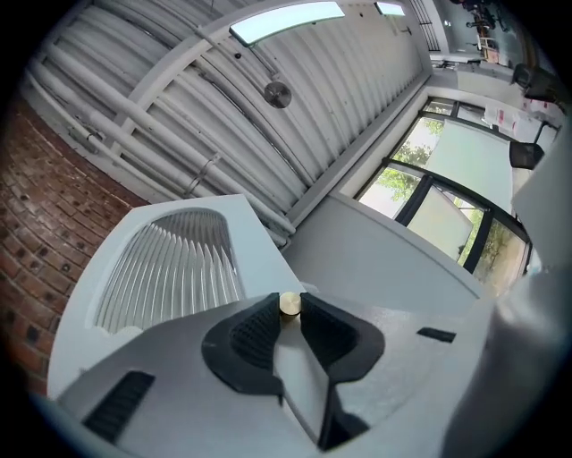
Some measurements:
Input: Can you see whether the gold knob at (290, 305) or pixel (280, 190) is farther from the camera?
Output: pixel (280, 190)
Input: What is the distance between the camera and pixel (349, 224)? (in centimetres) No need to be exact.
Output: 128 centimetres
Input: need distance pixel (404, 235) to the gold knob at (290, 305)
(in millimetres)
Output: 1267 millimetres
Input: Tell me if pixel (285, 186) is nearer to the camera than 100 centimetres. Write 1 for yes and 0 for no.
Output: 0
